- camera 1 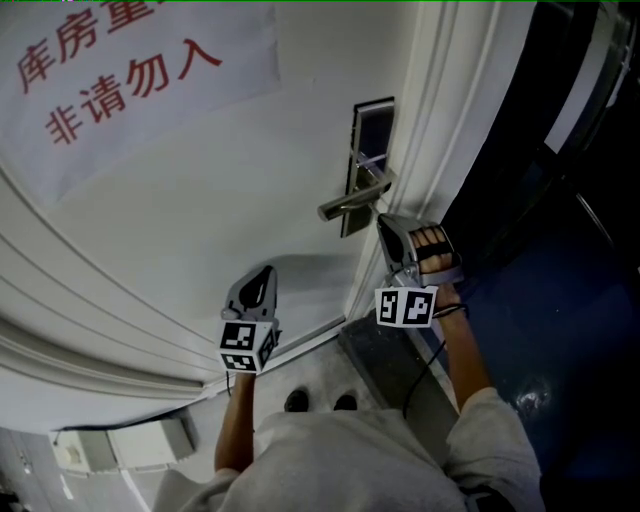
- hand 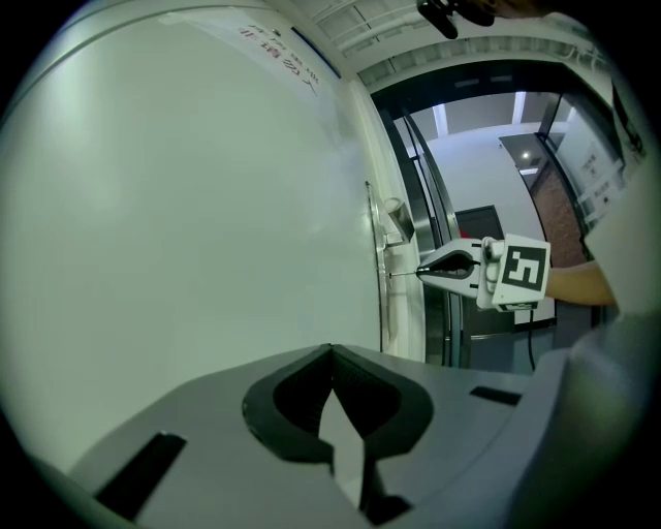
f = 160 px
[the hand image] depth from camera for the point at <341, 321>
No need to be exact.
7 inches
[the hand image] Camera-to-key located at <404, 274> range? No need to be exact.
13 inches
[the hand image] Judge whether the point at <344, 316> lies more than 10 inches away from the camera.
No
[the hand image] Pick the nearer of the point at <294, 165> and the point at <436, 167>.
The point at <294, 165>
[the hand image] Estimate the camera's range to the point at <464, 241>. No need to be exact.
8 inches
